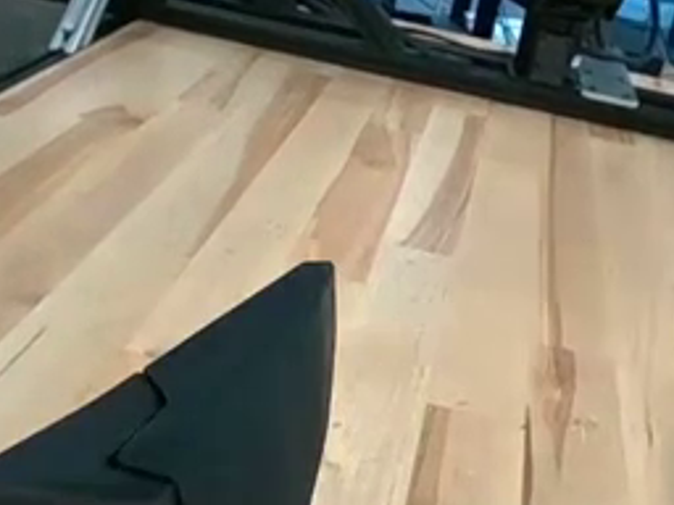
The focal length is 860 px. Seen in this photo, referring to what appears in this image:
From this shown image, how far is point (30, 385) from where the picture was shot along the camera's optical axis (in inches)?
14.18

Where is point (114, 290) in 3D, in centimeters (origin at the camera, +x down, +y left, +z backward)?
(1.6, 10.1, -41.9)

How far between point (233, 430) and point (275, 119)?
55.9 cm

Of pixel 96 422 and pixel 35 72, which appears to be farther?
pixel 35 72

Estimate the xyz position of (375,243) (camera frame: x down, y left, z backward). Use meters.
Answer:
(-0.006, -0.023, -0.489)

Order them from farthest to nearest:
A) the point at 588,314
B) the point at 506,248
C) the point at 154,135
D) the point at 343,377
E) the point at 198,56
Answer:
the point at 198,56
the point at 154,135
the point at 506,248
the point at 588,314
the point at 343,377

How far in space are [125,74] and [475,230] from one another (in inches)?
11.75

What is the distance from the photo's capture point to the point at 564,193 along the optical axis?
581 mm

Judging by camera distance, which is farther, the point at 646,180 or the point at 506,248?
the point at 646,180

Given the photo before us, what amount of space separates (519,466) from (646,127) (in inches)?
17.38

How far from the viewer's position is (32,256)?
43.4cm

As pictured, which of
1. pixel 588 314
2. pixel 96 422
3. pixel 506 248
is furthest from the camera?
pixel 506 248

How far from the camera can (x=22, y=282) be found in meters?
0.416

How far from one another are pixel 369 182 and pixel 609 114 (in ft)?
0.880

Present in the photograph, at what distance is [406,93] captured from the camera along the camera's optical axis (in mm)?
709

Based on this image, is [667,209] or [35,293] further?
[667,209]

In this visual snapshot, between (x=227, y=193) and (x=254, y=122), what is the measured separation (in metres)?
0.110

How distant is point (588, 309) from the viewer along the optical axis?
45.8 centimetres

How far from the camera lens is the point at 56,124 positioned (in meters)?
0.563

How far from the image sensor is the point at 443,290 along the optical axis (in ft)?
1.501

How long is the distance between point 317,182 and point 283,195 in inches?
1.27

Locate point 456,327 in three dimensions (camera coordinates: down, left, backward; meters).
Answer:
(0.036, -0.060, -0.428)

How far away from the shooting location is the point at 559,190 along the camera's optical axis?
58.4 cm
